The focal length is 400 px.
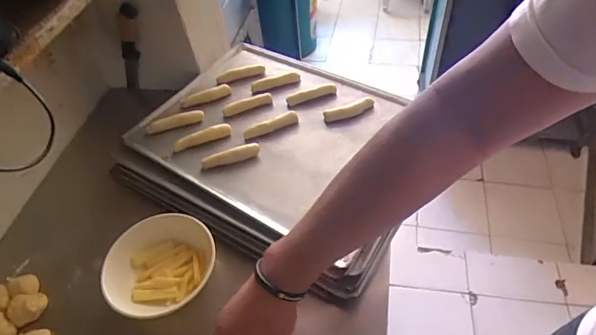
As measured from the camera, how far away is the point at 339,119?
2.217 feet

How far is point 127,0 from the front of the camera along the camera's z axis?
68.6 cm

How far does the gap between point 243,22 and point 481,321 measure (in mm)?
1563

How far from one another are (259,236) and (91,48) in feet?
1.738

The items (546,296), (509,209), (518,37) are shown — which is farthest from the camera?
(509,209)

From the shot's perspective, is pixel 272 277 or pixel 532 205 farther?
pixel 532 205

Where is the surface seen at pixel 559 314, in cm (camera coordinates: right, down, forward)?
(81.9, 46.0, 126.7)

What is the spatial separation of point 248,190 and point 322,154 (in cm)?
13.6

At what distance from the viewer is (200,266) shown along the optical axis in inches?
21.80

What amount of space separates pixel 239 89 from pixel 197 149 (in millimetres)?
155

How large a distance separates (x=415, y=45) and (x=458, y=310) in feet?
5.865

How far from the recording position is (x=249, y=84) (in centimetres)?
74.8

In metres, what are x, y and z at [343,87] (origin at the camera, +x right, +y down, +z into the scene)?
(0.080, -0.141, 0.715)

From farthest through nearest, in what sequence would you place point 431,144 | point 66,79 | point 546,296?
point 546,296 > point 66,79 > point 431,144

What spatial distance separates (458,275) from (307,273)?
1.134 metres

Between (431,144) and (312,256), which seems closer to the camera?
(431,144)

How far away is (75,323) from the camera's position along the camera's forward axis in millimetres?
546

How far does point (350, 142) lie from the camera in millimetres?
653

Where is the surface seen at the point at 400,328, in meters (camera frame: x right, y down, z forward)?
(0.324, 0.511, 1.282)

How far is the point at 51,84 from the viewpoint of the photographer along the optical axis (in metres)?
0.852

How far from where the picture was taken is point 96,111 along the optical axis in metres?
0.884

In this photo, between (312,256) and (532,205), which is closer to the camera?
(312,256)

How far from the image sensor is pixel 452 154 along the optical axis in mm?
364
